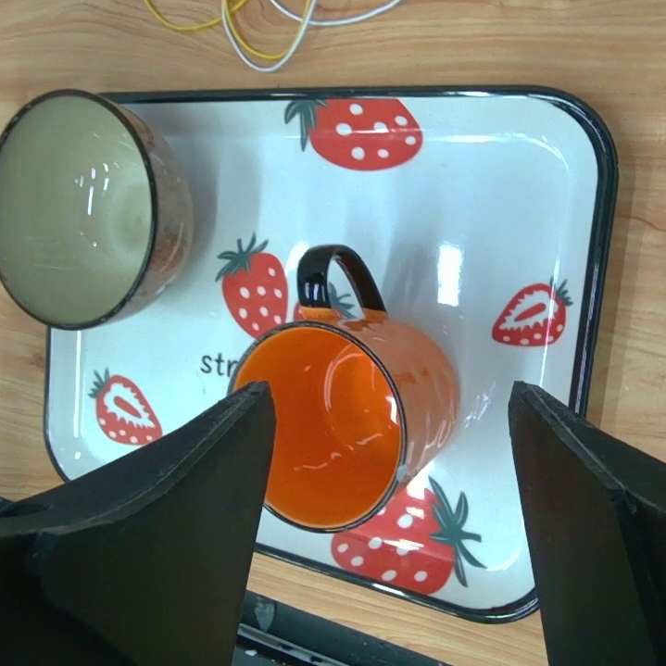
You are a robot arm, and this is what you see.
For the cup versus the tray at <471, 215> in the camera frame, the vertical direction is down.
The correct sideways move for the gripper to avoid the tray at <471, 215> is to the left.
